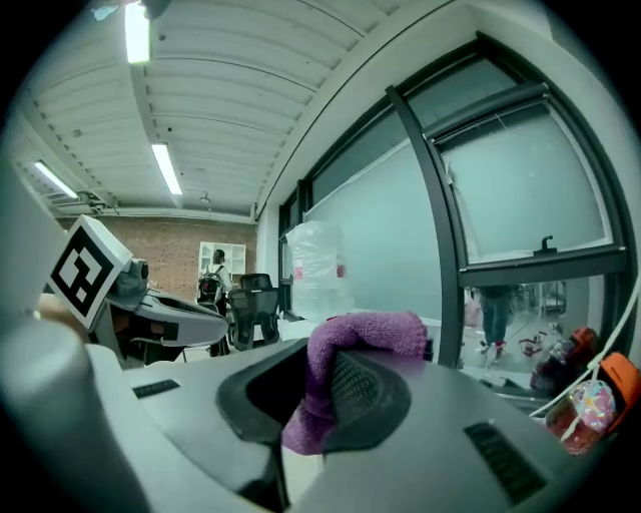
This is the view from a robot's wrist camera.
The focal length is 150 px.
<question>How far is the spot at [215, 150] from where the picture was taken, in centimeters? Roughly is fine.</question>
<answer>157 centimeters</answer>
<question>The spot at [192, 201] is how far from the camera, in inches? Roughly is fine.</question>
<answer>101 inches</answer>
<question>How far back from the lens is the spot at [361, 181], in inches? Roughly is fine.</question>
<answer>48 inches</answer>
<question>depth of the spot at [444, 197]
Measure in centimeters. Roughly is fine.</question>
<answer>60 centimeters</answer>
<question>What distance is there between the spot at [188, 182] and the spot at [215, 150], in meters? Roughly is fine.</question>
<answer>1.04 meters</answer>
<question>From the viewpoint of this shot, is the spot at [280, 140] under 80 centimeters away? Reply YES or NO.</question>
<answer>NO</answer>
